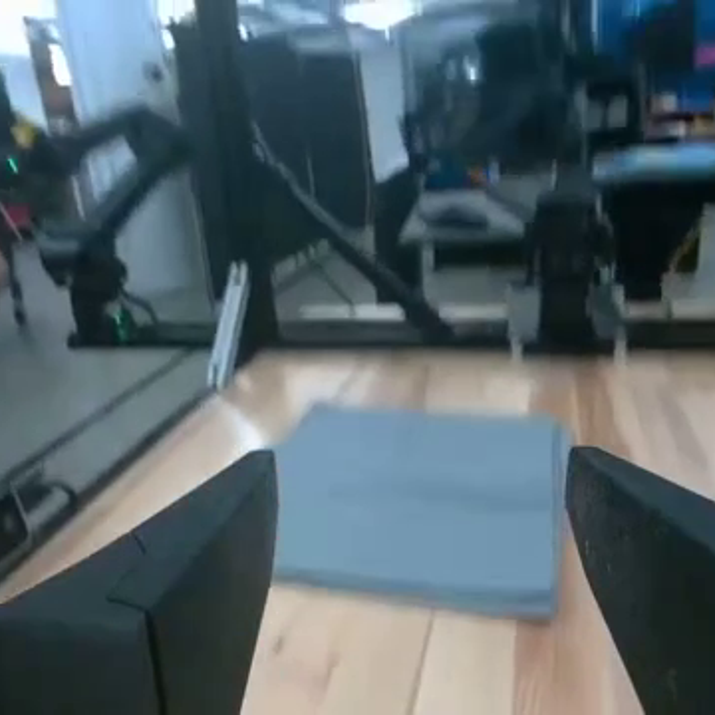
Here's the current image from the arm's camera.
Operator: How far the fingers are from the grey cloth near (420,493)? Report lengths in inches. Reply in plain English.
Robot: The gap between the jaw tips and the grey cloth near (420,493) is about 14.2 inches.
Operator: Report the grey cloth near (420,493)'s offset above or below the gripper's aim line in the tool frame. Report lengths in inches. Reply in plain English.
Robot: The up/down move of the end effector in its own frame that lines it up with the grey cloth near (420,493) is 7.7 inches down.
